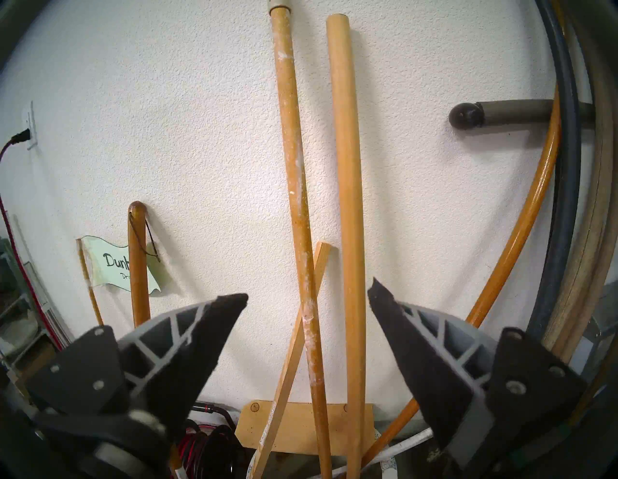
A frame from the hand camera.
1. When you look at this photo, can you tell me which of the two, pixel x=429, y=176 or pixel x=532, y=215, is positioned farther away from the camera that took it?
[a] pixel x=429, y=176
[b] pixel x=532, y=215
[a] pixel x=429, y=176
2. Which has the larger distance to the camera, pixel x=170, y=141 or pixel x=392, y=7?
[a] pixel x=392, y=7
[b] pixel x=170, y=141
[b] pixel x=170, y=141
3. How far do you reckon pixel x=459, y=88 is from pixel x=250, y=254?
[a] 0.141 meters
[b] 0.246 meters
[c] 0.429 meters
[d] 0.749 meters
[c] 0.429 meters
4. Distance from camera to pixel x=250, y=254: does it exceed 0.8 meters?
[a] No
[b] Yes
[a] No
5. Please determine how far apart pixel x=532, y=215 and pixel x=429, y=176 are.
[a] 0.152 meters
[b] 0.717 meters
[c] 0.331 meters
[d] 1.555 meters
[a] 0.152 meters
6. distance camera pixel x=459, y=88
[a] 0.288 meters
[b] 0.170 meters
[a] 0.288 meters
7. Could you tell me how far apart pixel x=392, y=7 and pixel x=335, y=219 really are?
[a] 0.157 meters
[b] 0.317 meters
[b] 0.317 meters
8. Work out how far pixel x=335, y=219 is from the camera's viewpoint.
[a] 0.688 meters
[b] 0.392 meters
[b] 0.392 meters
